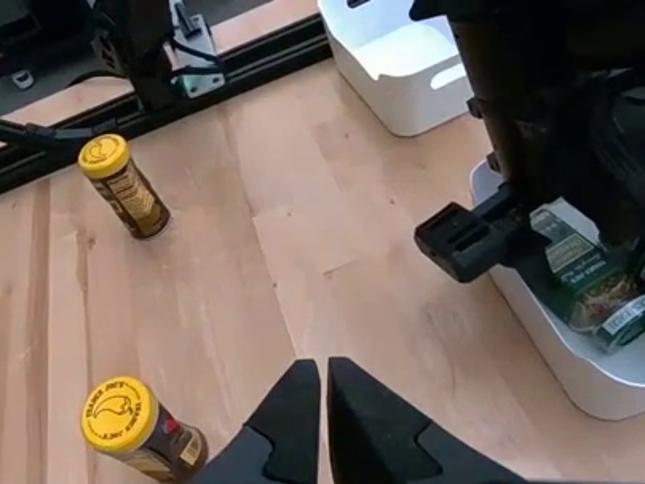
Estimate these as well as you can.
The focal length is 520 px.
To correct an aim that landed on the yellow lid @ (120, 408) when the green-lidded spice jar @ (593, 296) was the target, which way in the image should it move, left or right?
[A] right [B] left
A
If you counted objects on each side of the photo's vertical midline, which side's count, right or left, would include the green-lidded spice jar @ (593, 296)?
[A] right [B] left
A
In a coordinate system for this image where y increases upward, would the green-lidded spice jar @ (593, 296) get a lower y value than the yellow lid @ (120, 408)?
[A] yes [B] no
B
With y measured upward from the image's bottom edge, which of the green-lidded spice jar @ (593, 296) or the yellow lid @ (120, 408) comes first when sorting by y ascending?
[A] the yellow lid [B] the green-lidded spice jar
A
